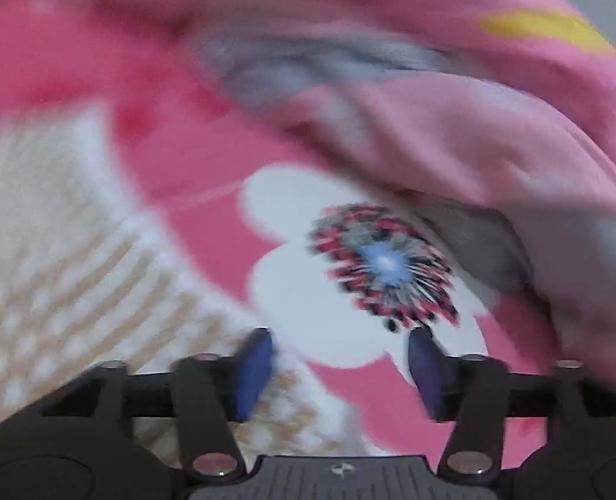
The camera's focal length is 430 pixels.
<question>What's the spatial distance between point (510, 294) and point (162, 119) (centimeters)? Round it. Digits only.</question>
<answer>35</answer>
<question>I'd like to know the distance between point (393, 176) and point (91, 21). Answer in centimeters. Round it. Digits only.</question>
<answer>37</answer>
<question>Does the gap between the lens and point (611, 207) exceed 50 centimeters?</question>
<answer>nope</answer>
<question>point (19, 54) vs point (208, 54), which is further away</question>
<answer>point (208, 54)</answer>
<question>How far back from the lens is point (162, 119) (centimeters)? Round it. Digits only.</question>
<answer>35</answer>
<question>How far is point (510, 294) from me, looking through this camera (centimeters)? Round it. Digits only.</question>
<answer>38</answer>
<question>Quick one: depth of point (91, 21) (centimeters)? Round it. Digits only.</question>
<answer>40</answer>
